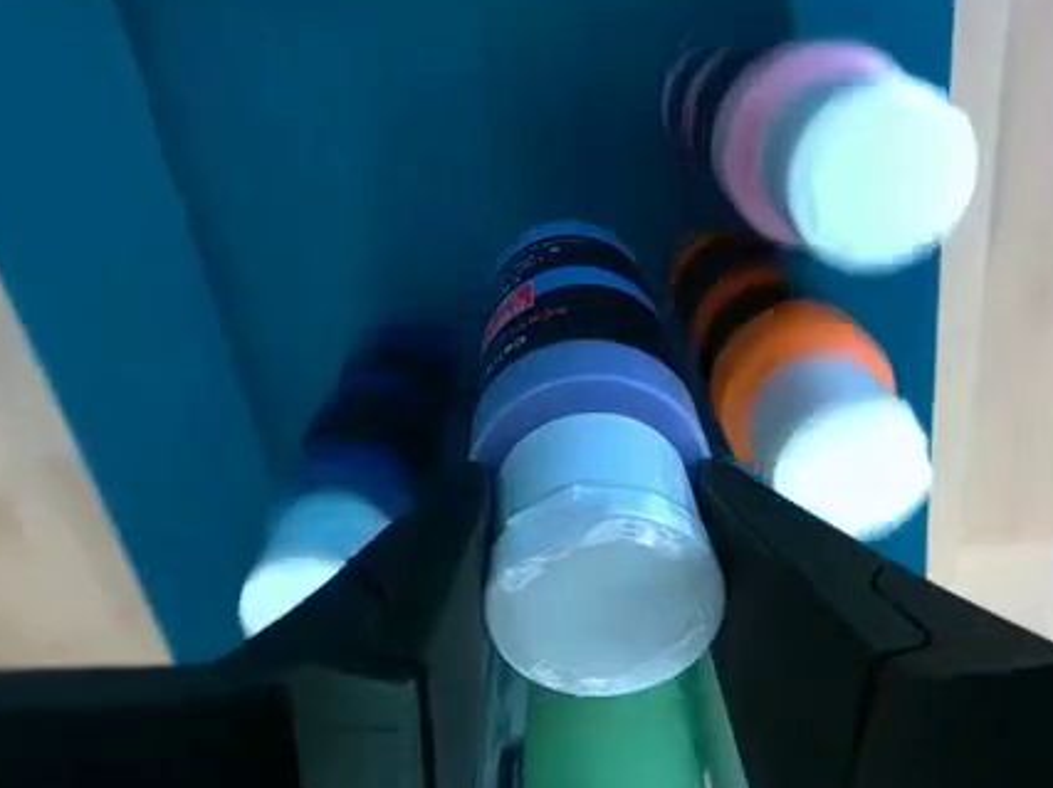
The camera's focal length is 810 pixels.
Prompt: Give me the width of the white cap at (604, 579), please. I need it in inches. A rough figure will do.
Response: Roughly 1 in.

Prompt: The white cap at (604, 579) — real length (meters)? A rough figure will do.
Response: I'd guess 0.03 m.

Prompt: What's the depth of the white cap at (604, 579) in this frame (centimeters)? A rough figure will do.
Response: About 9 cm from the camera.

